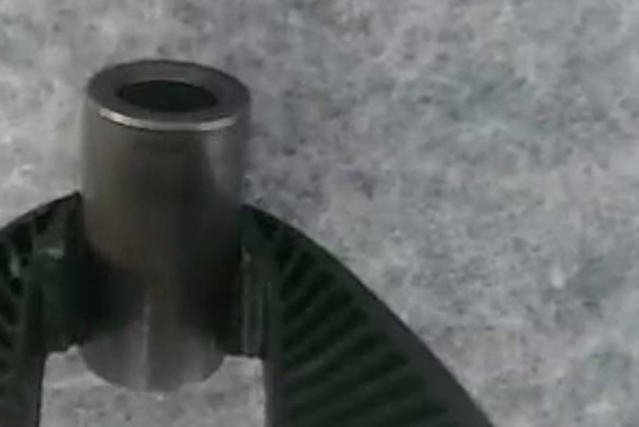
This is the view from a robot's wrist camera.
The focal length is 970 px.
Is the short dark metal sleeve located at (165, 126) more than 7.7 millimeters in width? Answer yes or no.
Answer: Yes.
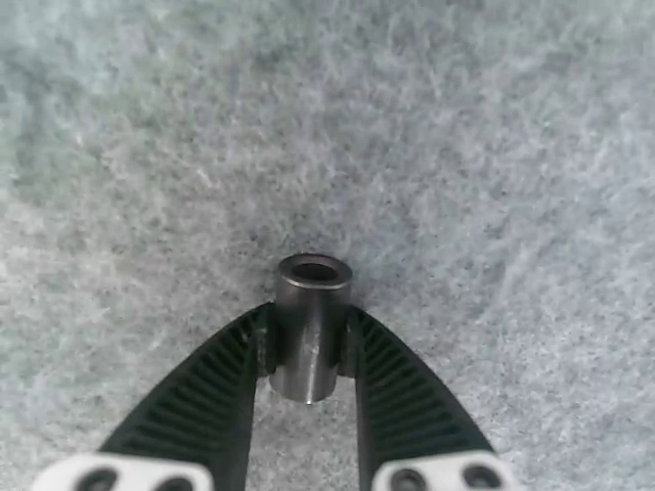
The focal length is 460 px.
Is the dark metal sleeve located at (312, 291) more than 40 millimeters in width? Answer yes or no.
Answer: No.
